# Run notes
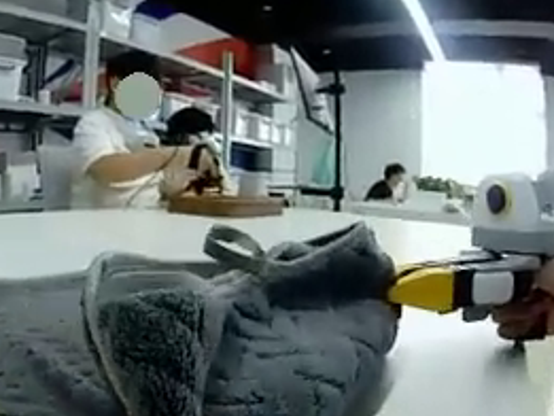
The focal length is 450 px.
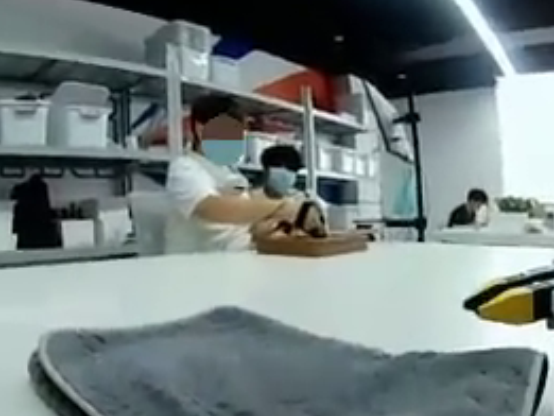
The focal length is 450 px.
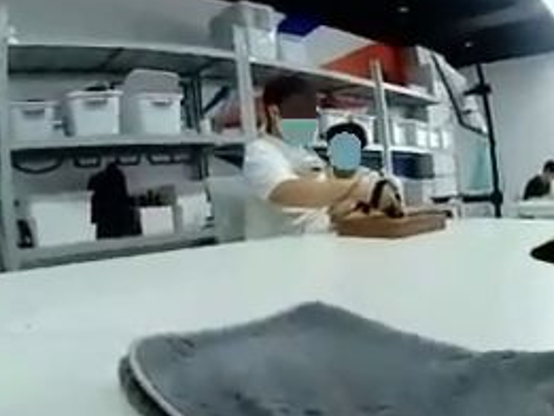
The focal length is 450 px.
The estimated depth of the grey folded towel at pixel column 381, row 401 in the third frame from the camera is 276 millimeters.
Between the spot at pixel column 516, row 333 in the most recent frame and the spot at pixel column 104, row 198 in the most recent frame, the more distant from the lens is the spot at pixel column 104, row 198 in the most recent frame.
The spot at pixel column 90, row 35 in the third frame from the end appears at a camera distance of 2506 millimeters.
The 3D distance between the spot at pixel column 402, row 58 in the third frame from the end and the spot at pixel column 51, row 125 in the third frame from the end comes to 4479 millimeters.
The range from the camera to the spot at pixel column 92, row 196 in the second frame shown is 3020 millimeters.
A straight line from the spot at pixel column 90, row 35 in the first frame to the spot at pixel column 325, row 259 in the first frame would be 2768 millimeters long.
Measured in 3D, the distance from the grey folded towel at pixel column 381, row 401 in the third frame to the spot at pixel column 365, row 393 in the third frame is 14 millimeters.
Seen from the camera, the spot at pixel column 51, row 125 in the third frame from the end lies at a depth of 2875 millimeters.
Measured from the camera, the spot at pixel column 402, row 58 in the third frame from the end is 5587 millimeters away.
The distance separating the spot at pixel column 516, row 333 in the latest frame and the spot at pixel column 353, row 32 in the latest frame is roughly 4843 millimeters.
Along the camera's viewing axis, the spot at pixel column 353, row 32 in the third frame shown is 4749 millimeters out.
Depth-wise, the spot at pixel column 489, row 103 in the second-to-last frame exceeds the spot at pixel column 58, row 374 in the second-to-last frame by 5106 millimeters.
